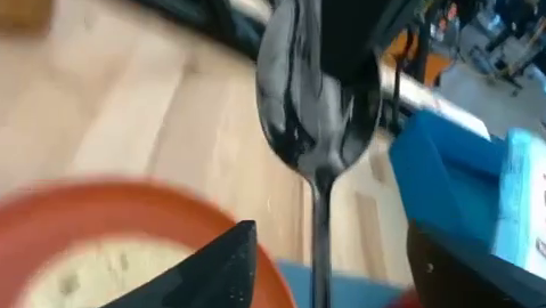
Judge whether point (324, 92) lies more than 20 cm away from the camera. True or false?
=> False.
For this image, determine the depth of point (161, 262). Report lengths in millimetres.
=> 211 mm.
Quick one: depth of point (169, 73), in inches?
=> 14 in.
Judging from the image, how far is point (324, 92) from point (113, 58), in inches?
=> 11 in.
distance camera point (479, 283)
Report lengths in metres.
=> 0.07 m.
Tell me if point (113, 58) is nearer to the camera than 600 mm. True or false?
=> True.
